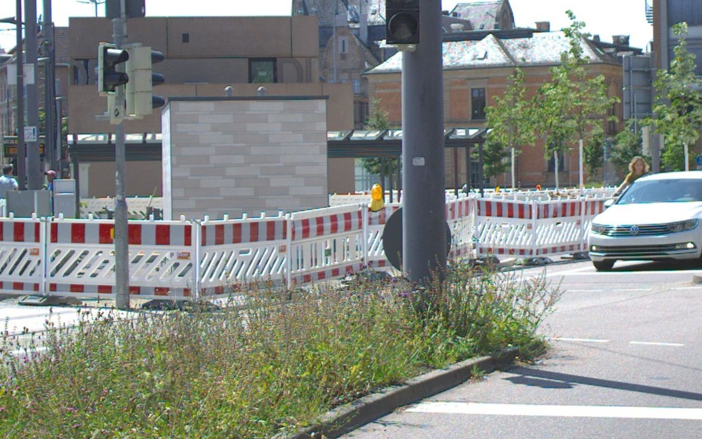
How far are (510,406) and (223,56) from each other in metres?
59.3

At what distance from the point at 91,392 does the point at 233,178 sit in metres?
24.7

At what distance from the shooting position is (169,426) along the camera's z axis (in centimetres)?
934

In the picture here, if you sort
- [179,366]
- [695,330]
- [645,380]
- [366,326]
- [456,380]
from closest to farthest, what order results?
[179,366] → [366,326] → [456,380] → [645,380] → [695,330]

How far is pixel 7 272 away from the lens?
90.0ft

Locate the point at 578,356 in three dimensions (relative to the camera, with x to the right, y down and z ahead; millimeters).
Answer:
(1852, 1106, 15745)

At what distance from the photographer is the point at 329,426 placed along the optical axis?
1062cm

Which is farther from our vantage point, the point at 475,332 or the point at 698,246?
the point at 698,246

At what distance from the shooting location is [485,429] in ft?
37.4

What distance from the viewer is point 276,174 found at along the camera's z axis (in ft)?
110

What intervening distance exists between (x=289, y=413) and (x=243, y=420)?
61 centimetres

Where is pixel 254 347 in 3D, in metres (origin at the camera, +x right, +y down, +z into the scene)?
(-0.54, 0.70, 10.80)

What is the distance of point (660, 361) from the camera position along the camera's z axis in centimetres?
1533

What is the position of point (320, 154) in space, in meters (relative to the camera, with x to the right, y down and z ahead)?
(-0.53, -1.12, 33.62)

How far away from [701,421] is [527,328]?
12.0 feet

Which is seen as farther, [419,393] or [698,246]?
[698,246]

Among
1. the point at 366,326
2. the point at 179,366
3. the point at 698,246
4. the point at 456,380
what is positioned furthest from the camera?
the point at 698,246

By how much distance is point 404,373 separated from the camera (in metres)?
12.5

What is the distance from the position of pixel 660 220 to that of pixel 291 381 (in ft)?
61.3

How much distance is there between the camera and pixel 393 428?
11436 millimetres

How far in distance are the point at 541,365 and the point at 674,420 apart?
3123 millimetres

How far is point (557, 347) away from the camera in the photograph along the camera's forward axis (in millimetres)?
15664

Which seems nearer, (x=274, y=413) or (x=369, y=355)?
(x=274, y=413)
